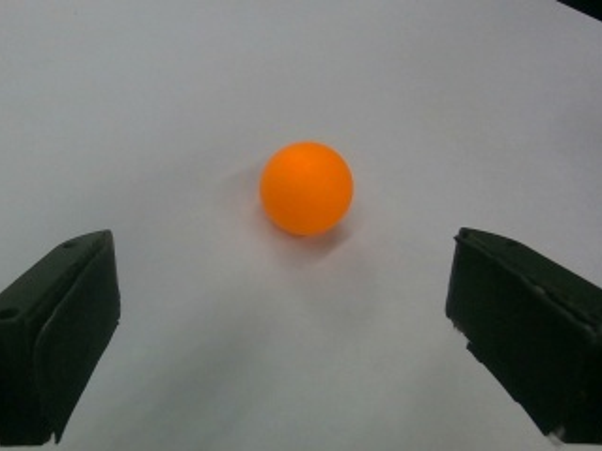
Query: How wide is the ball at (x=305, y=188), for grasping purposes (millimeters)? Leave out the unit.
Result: 38
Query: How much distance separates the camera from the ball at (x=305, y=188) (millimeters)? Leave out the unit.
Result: 161
